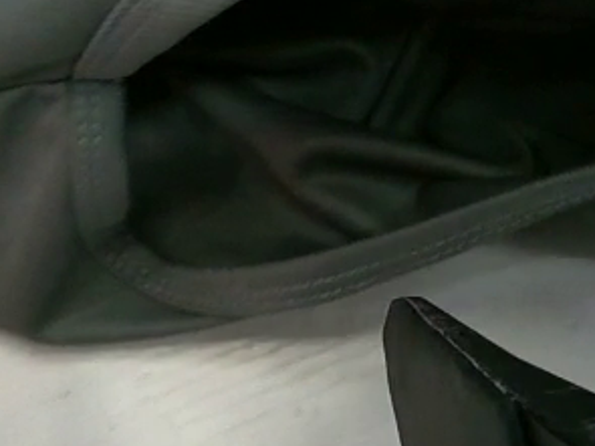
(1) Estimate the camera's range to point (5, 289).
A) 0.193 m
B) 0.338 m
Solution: A
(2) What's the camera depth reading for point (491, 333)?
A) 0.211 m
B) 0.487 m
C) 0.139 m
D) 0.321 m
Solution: A
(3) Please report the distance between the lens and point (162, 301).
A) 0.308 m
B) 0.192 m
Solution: B
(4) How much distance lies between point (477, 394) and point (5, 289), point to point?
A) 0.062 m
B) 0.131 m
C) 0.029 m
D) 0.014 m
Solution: B
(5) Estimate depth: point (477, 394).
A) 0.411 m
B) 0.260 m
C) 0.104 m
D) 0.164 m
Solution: C
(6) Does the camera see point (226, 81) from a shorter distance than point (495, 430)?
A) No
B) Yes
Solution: A
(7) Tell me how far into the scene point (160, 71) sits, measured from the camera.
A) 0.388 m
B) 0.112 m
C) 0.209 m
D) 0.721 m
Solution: C
